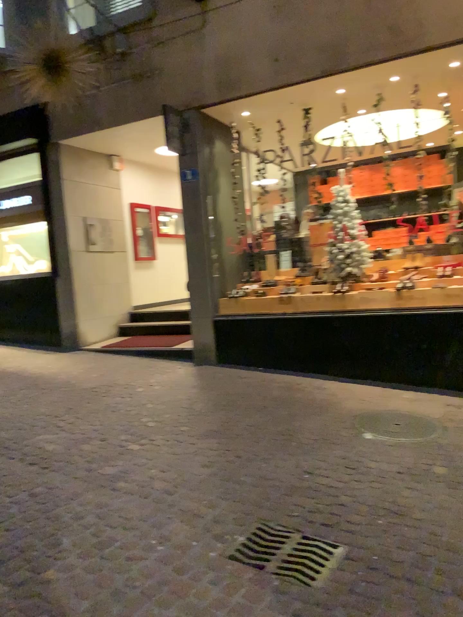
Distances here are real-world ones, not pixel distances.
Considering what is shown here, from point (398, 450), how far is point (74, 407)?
2.78 metres

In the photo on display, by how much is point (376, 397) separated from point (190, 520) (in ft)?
9.02

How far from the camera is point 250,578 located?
2277mm

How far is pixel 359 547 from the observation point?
2494 mm

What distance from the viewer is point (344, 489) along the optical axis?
3.06 m

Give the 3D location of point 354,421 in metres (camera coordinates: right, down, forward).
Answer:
(1.03, 0.99, 4.23)

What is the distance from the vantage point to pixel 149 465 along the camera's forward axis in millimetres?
3424

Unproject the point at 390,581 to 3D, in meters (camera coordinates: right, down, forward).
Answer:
(0.71, 1.23, 2.25)

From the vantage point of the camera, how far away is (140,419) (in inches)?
170

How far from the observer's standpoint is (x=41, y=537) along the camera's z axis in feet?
8.39

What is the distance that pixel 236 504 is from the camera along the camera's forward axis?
2920 millimetres

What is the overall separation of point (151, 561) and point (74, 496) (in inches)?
32.7

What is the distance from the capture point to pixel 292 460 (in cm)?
349

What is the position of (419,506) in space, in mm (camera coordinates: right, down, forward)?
(1057, 1143, 2857)

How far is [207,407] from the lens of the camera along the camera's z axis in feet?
15.3
